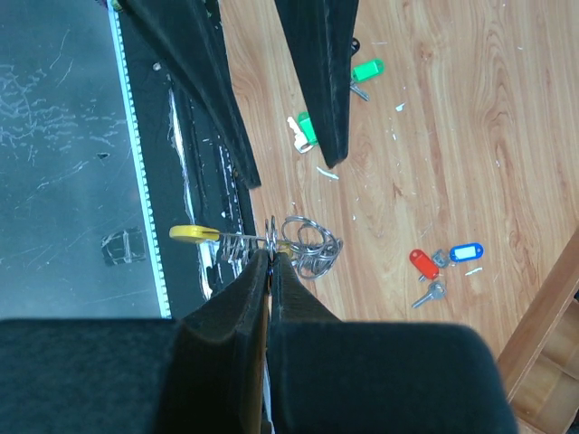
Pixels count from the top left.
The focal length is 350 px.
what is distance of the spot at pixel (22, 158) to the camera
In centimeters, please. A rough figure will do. 47cm, roughly.
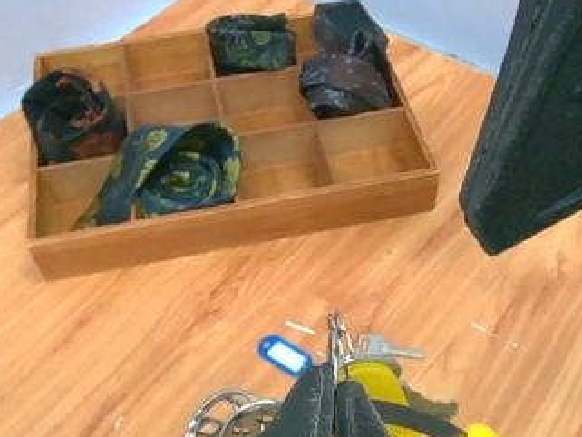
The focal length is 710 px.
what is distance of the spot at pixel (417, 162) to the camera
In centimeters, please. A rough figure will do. 64cm, roughly.
